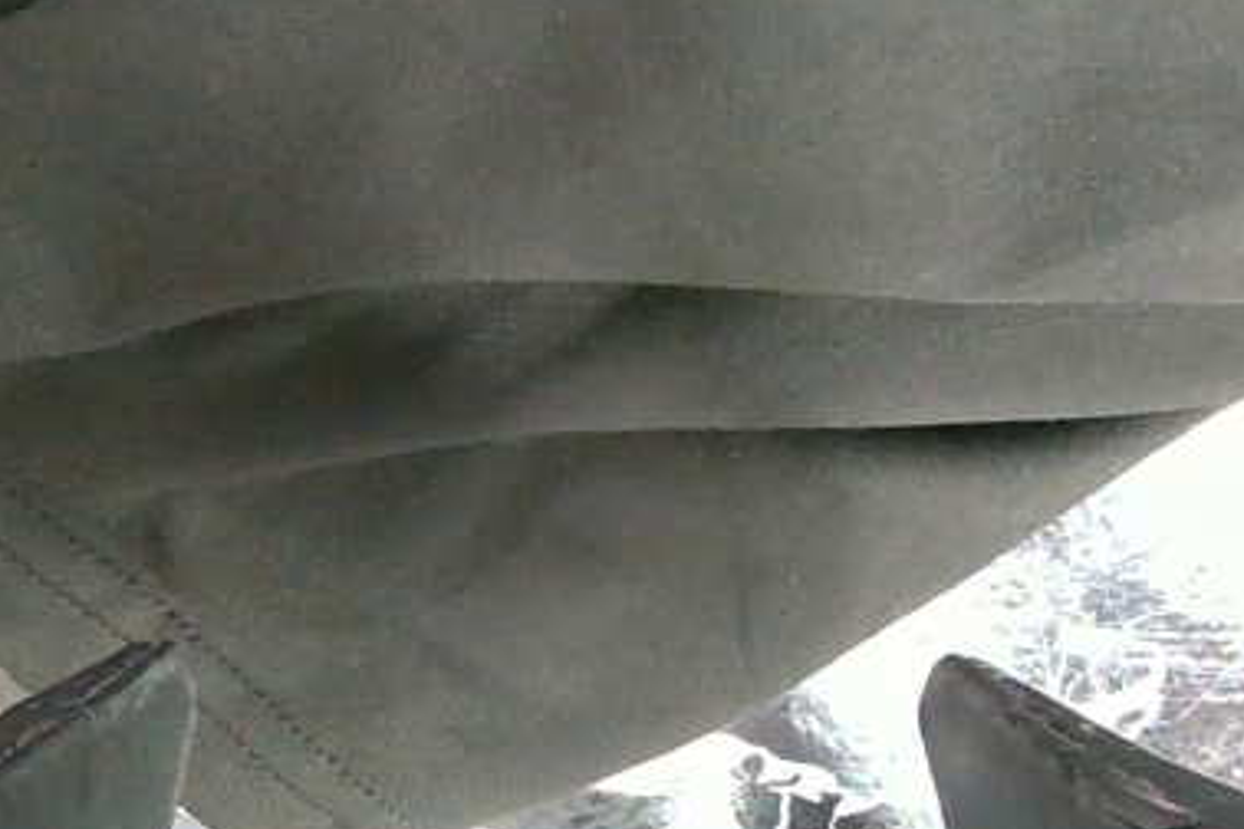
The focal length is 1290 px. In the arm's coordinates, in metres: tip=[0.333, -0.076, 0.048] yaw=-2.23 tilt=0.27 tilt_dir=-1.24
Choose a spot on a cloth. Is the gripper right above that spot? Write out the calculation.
Cloth: at (478, 228)
Where the gripper would land: (548, 640)
Offset right in the picture: about -0.008 m
Offset up in the picture: about 0.057 m
Picture right, in the arm's axes = (cos(yaw), sin(yaw)) = (cos(-2.23), sin(-2.23)) = (-0.612, -0.790)
Picture up, in the arm's axes = (-sin(yaw), cos(yaw)) = (0.790, -0.612)
Move = offset right * picture right + offset up * picture up = -0.008 * (-0.612, -0.790) + 0.057 * (0.790, -0.612) = (0.050, -0.029) m
Target = tip + move = (0.333, -0.076) + (0.050, -0.029) = (0.383, -0.105) m
Length of the move = sqrt(0.050^2 + (-0.029)^2) = 0.058 m
Lined up (within 0.02 m)? 0.058 >= 0.02, so no
